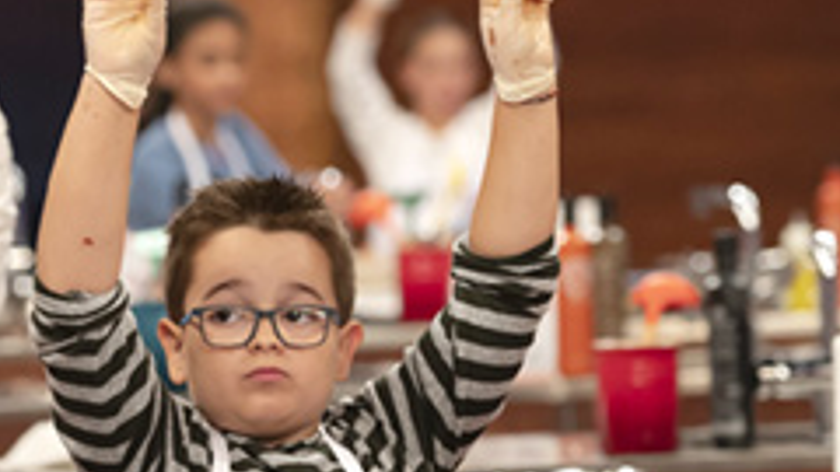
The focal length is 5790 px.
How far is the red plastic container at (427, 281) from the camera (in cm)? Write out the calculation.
Opposite edges: (425, 241), (420, 321)
Real size ≈ 16.8 cm
Apparent size = √((425 − 420)² + (321 − 241)²) = 80 px
Depth = focal length × real size ÷ apparent size = 5790 × 16.8 ÷ 80 = 1215.9 cm
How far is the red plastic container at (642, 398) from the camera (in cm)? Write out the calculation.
Opposite edges: (636, 344), (636, 454)
Real size ≈ 16.9 cm
Apparent size = 454 − 344 = 110 px
Depth = focal length × real size ÷ apparent size = 5790 × 16.9 ÷ 110 = 889.6 cm
